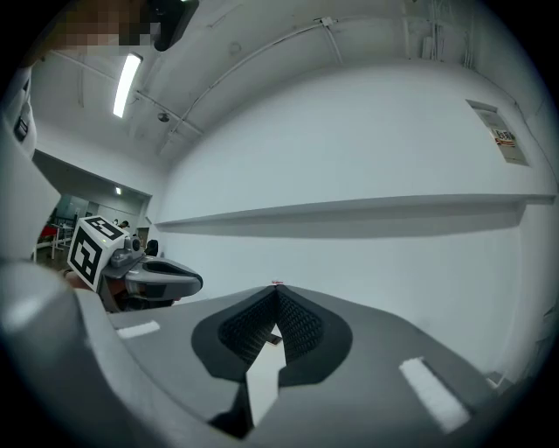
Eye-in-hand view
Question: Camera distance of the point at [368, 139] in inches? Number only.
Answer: 22.4

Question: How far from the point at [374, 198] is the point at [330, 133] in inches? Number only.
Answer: 19.3

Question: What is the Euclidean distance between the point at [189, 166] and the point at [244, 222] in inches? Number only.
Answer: 71.5

